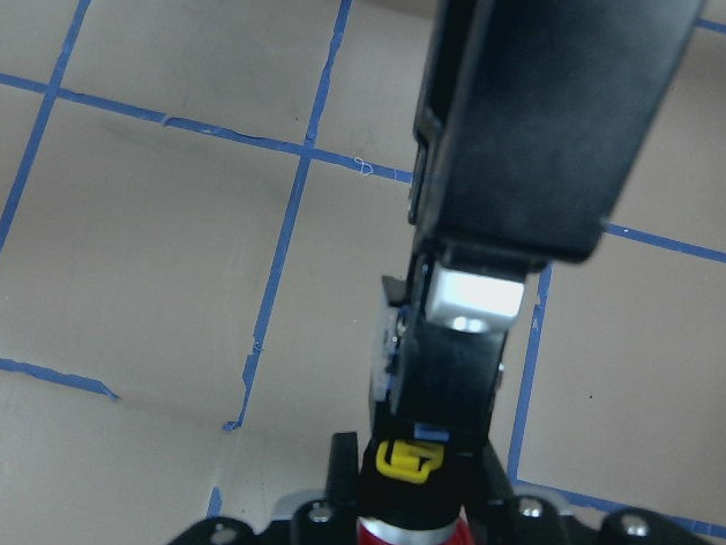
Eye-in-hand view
How far from the camera would you say point 171,239 is?
A: 46 cm
B: 27 cm
A
Give me the range from the camera to point 498,488.
A: 21 cm
B: 5 cm
C: 13 cm
D: 8 cm
C
Which of the two, point 509,346 or point 442,397, is further from the camera?
A: point 442,397
B: point 509,346
B
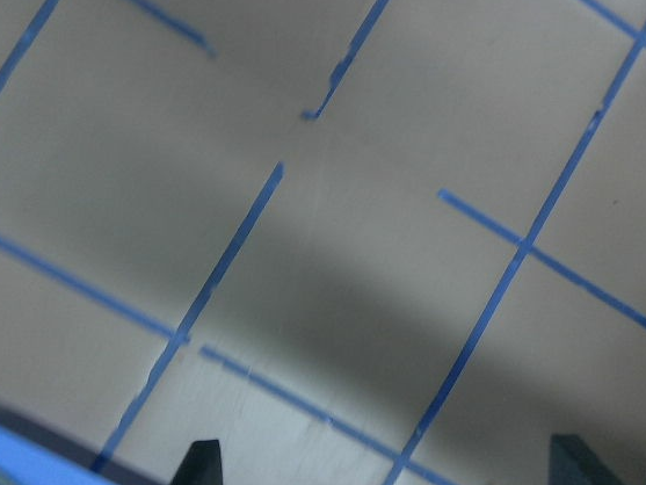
How far from the camera would you say point 115,267 is?
A: 46 cm
B: 136 cm
C: 66 cm
D: 95 cm
A
Give me the range from the camera to point 449,194.
A: 103 cm
B: 49 cm
B
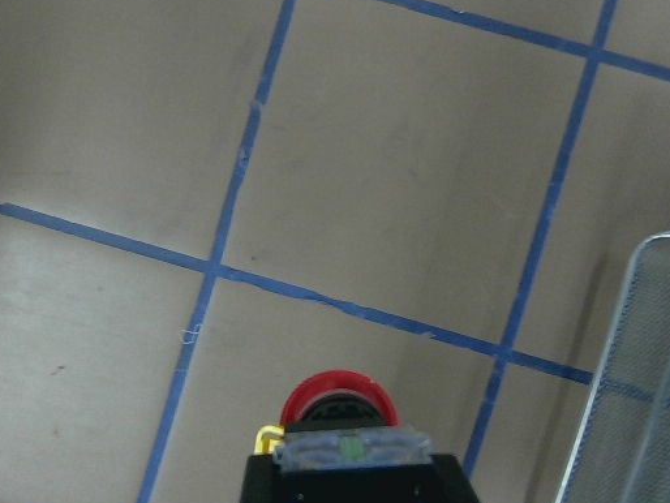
How far from the camera would you say point 37,283 is?
A: 25 cm
B: 47 cm
B
Give me the range from the camera to point 656,206.
A: 33 cm
B: 68 cm
C: 47 cm
C
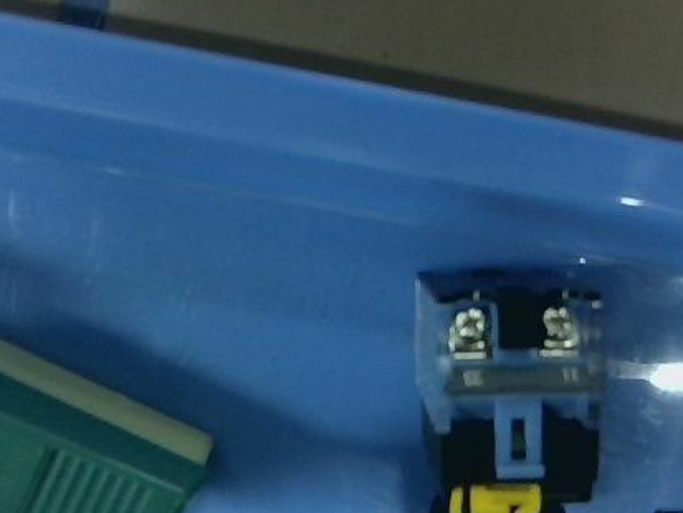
How far from the camera would you say point 561,450 is?
A: 9 cm
B: 43 cm
C: 26 cm
D: 15 cm
D
Give me the range from the camera to point 422,22.
A: 5 cm
B: 11 cm
C: 7 cm
D: 16 cm
D
